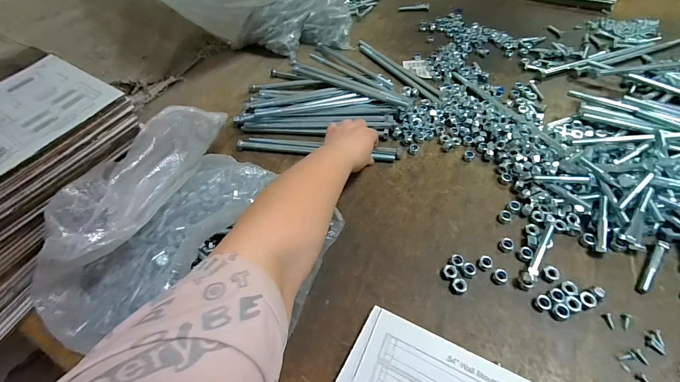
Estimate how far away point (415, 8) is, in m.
0.83
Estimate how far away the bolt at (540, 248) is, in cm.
39.1
